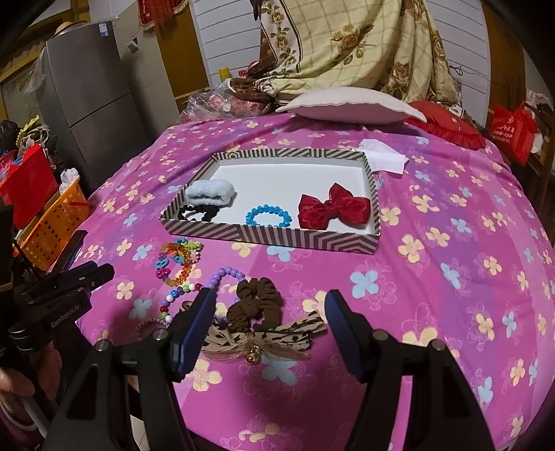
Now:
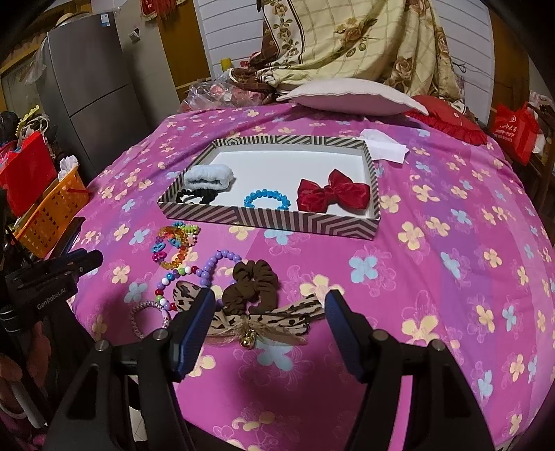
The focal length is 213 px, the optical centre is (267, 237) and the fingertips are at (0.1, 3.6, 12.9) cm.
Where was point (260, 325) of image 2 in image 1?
[264, 342]
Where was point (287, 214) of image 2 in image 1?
[288, 231]
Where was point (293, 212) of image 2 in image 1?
[295, 230]
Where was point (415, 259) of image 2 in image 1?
[415, 271]
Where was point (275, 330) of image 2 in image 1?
[279, 347]
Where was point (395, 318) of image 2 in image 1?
[396, 331]
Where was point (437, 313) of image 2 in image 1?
[436, 324]
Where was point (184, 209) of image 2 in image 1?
[187, 226]
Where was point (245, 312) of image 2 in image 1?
[250, 329]
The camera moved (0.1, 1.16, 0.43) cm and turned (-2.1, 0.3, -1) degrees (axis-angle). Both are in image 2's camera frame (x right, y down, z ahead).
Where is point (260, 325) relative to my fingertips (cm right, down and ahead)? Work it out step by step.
In image 1: (264, 342)
Lens distortion: small
Without the rotation = (264, 342) rotated by (2.1, -0.3, 1) degrees = (261, 332)
Parallax in y = 332 − 325 = 7 px, too small to triangulate
Depth ≈ 18.6 cm
Right of the camera ≈ -0.7 cm
Down from the camera ≈ 8.3 cm
Offset = (right, down, depth) − fingertips = (-0.7, 8.3, 18.6) − (0.1, 3.6, 12.9) = (-0.8, 4.7, 5.7) cm
Would the fingertips close on that exact spot? no
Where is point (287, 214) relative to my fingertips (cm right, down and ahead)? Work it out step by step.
In image 1: (288, 231)
Lens distortion: small
Without the rotation = (288, 231) rotated by (2.1, -0.3, 1) degrees = (287, 224)
Parallax in y = 224 − 214 = 10 px
Pixels from centre = 224 − 237 = -13 px
Depth = (focal length × move down − pixels from centre × move ahead) / parallax = (213 × 1.16 − (-13) × 0.43) / 10 = (247.08 − (-5.59)) / 10 = 252.67 / 10 = 25.3 cm
Right of the camera = (x − centre x) × depth / focal length = (287 − 267) × 25.3 / 213 = 2.4 cm
Down from the camera = (y − centre y) × depth / focal length = (214 − 237) × 25.3 / 213 = -2.7 cm
Offset = (right, down, depth) − fingertips = (2.4, -2.7, 25.3) − (0.1, 3.6, 12.9) = (2.3, -6.3, 12.4) cm
Would the fingertips close on that exact spot? no
